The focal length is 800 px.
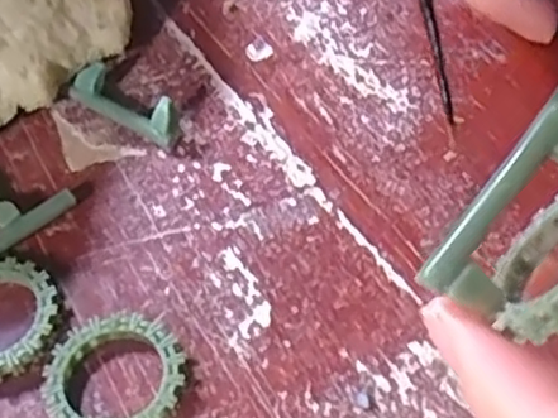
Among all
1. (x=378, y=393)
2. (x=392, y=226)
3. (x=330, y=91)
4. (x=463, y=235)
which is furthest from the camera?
(x=330, y=91)

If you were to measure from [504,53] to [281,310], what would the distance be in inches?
3.50

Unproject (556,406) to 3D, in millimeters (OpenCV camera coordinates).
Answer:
(33, 24, 97)

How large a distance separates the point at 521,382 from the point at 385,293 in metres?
0.06

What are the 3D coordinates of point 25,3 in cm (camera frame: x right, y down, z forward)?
(-5.8, -4.7, 18.1)

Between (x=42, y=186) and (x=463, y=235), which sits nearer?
(x=463, y=235)

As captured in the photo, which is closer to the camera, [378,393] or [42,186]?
[378,393]

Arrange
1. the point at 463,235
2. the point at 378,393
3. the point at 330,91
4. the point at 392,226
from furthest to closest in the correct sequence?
the point at 330,91 → the point at 392,226 → the point at 378,393 → the point at 463,235

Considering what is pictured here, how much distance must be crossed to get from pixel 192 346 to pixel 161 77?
0.07m

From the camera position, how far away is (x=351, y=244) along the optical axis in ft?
0.56

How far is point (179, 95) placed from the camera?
0.650ft

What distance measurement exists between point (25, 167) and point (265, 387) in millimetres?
79

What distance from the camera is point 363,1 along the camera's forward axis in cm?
21.2

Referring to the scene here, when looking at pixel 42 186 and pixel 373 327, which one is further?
pixel 42 186

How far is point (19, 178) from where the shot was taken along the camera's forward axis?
186mm

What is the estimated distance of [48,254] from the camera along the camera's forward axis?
0.17 metres

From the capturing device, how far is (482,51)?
0.652 feet

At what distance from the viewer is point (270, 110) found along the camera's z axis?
19.3 cm

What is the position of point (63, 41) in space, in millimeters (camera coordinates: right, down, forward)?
(-51, -40, 188)

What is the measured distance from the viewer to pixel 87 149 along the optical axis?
0.623ft

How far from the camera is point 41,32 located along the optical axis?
0.18 metres
